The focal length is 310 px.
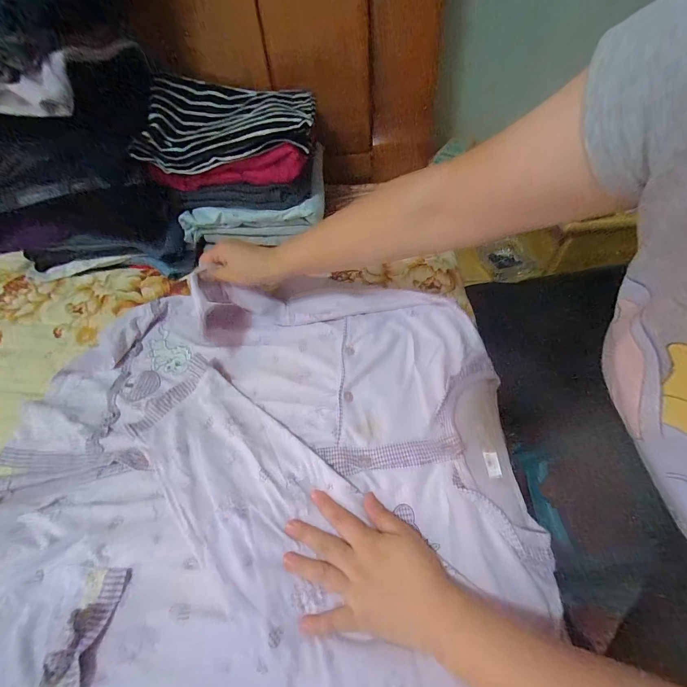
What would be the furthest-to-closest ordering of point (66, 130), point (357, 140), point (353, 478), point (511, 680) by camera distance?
point (357, 140) > point (66, 130) > point (353, 478) > point (511, 680)

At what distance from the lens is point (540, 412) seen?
2.344ft

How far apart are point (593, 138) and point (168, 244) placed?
59.2cm

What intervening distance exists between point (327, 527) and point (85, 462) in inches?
12.08

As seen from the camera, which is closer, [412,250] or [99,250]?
[412,250]

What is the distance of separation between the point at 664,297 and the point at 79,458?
592 mm

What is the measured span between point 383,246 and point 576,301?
561 millimetres

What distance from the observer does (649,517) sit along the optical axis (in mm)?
579

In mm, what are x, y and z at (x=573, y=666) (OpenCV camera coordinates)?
(166, 232, 226)

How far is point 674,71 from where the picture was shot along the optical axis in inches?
6.25

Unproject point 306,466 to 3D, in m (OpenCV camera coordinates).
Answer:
(-0.042, 0.139, 0.355)

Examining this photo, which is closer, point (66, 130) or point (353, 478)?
point (353, 478)

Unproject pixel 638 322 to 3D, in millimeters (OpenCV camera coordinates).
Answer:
(214, -16, 228)

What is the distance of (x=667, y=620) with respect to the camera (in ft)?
1.67

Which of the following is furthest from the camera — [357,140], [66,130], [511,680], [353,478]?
[357,140]

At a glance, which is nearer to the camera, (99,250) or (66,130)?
(66,130)

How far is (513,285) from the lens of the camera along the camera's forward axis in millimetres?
694

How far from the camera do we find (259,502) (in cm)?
33.8

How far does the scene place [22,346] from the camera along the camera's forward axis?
0.51 m

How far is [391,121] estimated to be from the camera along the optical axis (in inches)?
25.34

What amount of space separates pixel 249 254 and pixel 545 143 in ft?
1.05

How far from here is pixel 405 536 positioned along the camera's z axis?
31.5cm

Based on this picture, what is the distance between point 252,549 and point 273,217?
470 mm
